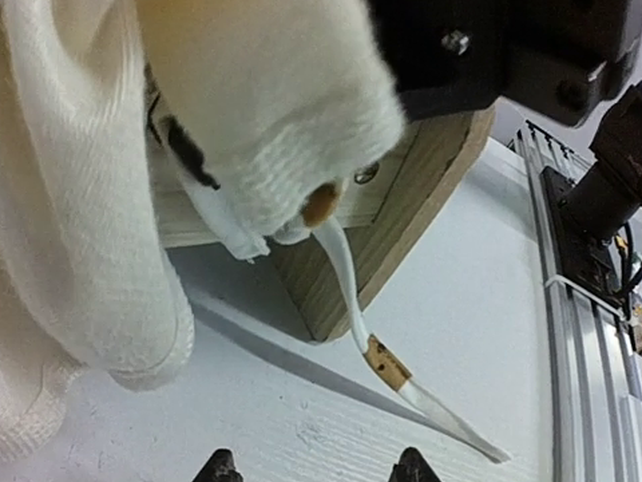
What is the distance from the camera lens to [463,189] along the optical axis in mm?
393

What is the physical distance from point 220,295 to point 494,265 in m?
0.211

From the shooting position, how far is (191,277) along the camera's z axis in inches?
8.55

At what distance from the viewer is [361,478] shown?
178 millimetres

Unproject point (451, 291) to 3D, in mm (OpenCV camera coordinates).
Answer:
(85, 33, 288)

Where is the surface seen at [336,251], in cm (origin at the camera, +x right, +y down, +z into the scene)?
(0.5, 0.3, 14.4)

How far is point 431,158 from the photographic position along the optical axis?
0.140 m

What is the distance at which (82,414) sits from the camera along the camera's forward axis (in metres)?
0.151

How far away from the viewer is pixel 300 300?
22.6 cm

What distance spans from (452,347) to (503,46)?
0.194m

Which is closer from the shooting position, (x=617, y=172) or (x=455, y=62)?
(x=455, y=62)

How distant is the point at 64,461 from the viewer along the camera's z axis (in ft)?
0.445

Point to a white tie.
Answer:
(455,419)

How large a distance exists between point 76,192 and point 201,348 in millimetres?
160

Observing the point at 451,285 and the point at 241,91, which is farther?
the point at 451,285

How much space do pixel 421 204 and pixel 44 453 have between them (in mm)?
162

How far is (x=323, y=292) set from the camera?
0.208m
